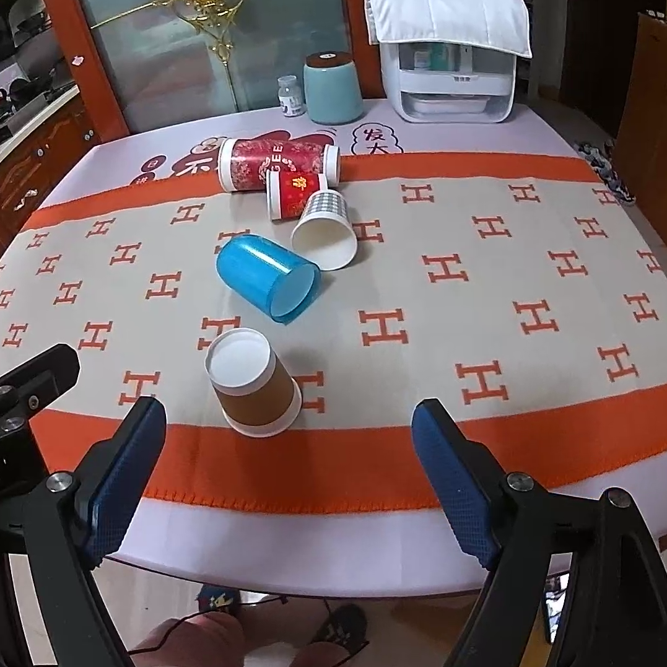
Suppose we store range-from-camera for the brown paper cup at pixel (259, 397) and the tall red patterned cup at pixel (246, 160). Which gets the maximum of the two ranges, the brown paper cup at pixel (259, 397) or the tall red patterned cup at pixel (246, 160)?
=> The tall red patterned cup.
Which of the brown paper cup at pixel (259, 397) or the tall red patterned cup at pixel (246, 160) would a ball rolled straight from the camera at constant speed hit first, if aimed at each in turn?
=> The brown paper cup.
